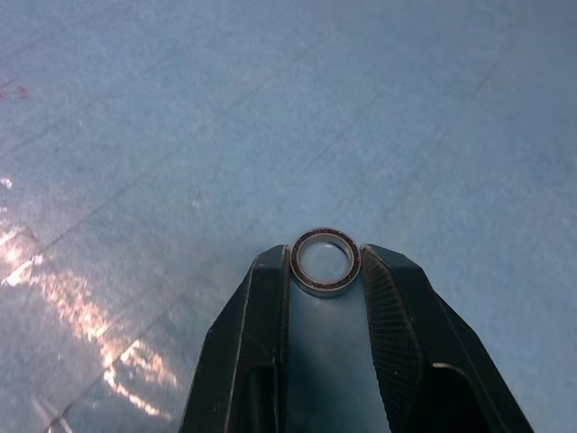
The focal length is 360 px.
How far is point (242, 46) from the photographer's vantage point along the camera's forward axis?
16.6cm

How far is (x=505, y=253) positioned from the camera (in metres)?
0.125

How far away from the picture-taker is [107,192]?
115mm

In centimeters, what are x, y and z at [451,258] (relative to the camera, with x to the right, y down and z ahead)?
(5.7, 1.4, 12.1)

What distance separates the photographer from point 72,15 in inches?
6.29

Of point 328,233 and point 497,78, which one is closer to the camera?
point 328,233

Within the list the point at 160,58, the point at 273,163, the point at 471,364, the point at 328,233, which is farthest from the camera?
the point at 160,58

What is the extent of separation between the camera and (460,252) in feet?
0.402

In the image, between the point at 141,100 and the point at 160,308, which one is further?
the point at 141,100

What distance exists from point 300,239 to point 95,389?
0.219 ft

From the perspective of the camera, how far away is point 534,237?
130 mm

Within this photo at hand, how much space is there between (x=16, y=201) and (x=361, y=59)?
154 mm

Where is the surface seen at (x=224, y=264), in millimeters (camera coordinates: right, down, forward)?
(-18, 14, 108)

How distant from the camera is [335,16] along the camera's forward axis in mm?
187

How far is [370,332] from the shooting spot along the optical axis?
85 millimetres

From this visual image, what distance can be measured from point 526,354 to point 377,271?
0.062 metres

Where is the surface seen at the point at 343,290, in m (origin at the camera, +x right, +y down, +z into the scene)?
(0.017, 0.021, 0.105)

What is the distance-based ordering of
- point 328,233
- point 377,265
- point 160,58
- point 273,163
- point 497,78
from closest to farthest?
1. point 377,265
2. point 328,233
3. point 273,163
4. point 160,58
5. point 497,78

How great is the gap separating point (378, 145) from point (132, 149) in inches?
3.74

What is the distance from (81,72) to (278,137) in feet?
0.276

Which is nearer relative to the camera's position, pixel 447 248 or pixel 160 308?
pixel 160 308

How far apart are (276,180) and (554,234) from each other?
0.106 metres

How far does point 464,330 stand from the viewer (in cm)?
6.6
